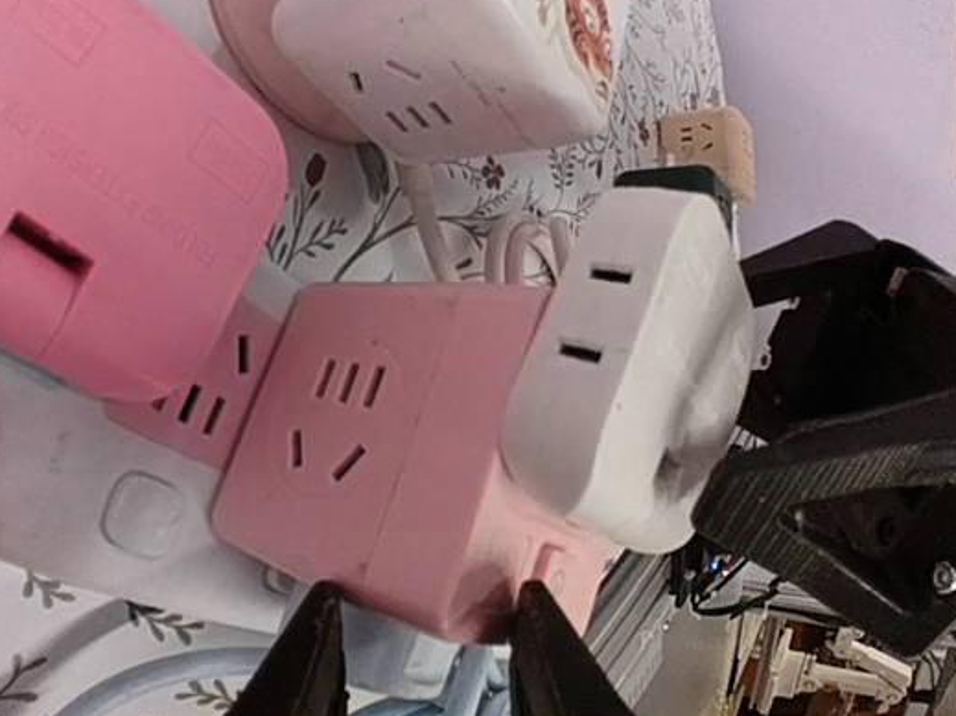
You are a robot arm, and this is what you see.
Is the plug at (627, 396) on the gripper's line, within 1.1 inches? (yes/no)

No.

